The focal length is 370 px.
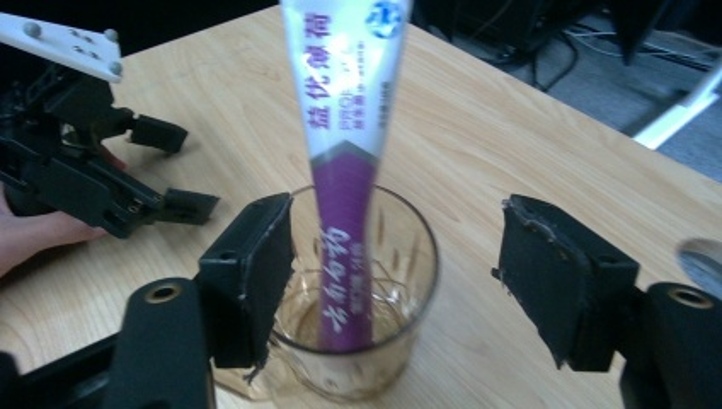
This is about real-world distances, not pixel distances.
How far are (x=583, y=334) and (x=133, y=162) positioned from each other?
0.357 metres

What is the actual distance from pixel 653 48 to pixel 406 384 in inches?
76.51

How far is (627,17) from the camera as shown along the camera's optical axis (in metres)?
1.358

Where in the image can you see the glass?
(424, 256)

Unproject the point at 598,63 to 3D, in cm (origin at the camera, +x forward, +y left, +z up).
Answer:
(152.4, -98.8, 58.2)

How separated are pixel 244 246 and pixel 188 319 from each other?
1.8 cm

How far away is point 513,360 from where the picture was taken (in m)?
0.216

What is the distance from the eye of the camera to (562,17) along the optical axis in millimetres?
1527

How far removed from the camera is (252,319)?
0.071m

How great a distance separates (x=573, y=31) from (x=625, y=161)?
168.7 centimetres

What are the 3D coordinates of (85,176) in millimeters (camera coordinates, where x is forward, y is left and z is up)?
(208, 155, 16)

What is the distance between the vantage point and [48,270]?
0.846 ft

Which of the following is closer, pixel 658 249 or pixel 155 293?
pixel 155 293

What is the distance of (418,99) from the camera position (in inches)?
14.83

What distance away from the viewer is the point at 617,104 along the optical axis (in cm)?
135.5

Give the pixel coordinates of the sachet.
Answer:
(344,128)

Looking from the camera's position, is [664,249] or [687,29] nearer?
[664,249]

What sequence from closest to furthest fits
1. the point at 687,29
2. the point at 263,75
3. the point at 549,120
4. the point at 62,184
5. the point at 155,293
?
the point at 155,293 < the point at 62,184 < the point at 549,120 < the point at 263,75 < the point at 687,29

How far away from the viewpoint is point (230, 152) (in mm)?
332
